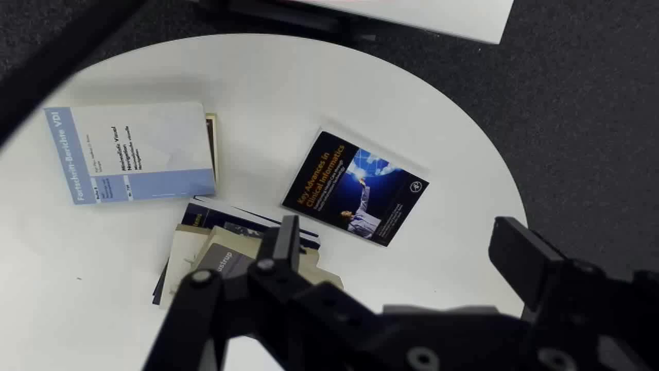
Input: will need to grip the dark paperback @ (353, 191), how wide is it
Output: approximately 6.0 inches
Input: i need the depth for the dark paperback @ (353, 191)
Output: approximately 25.0 inches
